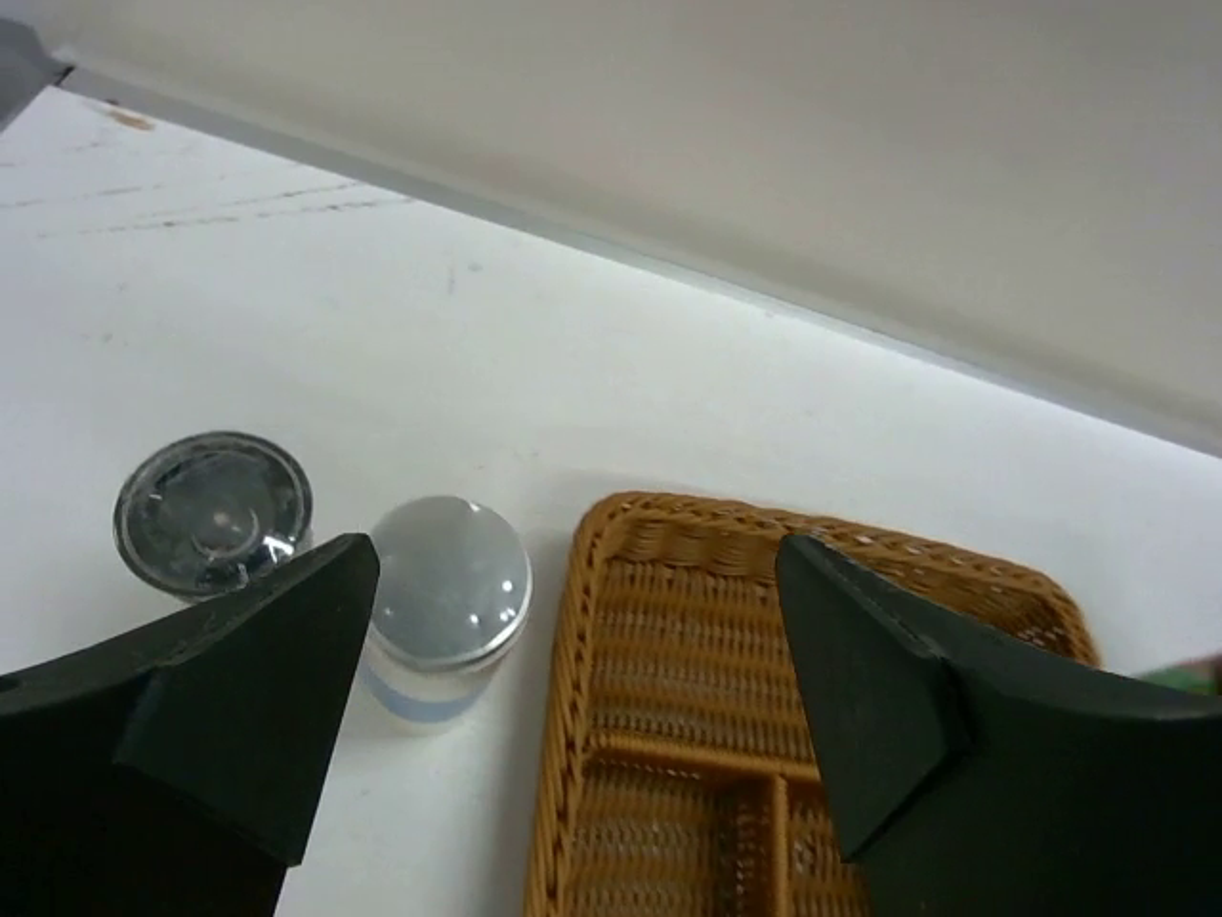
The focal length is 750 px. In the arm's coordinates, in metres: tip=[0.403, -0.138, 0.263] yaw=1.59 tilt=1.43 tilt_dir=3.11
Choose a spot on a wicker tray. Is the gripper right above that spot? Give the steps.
Wicker tray: at (680, 793)
Where the gripper would land: (447, 760)
Gap right in the picture ≈ 0.115 m
Gap up in the picture ≈ -0.012 m
Picture right, in the arm's axes = (cos(yaw), sin(yaw)) = (cos(1.59), sin(1.59)) = (-0.019, 1.000)
Picture up, in the arm's axes = (-sin(yaw), cos(yaw)) = (-1.000, -0.019)
Move = gap right · picture right + gap up · picture up = 0.115 · (-0.019, 1.000) + (-0.012) · (-1.000, -0.019) = (0.010, 0.115) m
Target = tip + move = (0.403, -0.138) + (0.010, 0.115) = (0.413, -0.023) m
Length of the move = √(0.010² + 0.115²) = 0.115 m
Lined up (within 0.02 m)? 0.115 ≥ 0.02, so no
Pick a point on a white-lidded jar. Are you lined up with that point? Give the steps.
White-lidded jar: at (451, 602)
Where the gripper would land: (447, 760)
Gap right in the picture ≈ -0.016 m
Gap up in the picture ≈ 0.024 m
Picture right, in the arm's axes = (cos(yaw), sin(yaw)) = (cos(1.59), sin(1.59)) = (-0.019, 1.000)
Picture up, in the arm's axes = (-sin(yaw), cos(yaw)) = (-1.000, -0.019)
Move = gap right · picture right + gap up · picture up = -0.016 · (-0.019, 1.000) + 0.024 · (-1.000, -0.019) = (-0.024, -0.016) m
Target = tip + move = (0.403, -0.138) + (-0.024, -0.016) = (0.379, -0.154) m
Length of the move = √((-0.024)² + (-0.016)²) = 0.029 m
Lined up (within 0.02 m)? 0.029 ≥ 0.02, so no
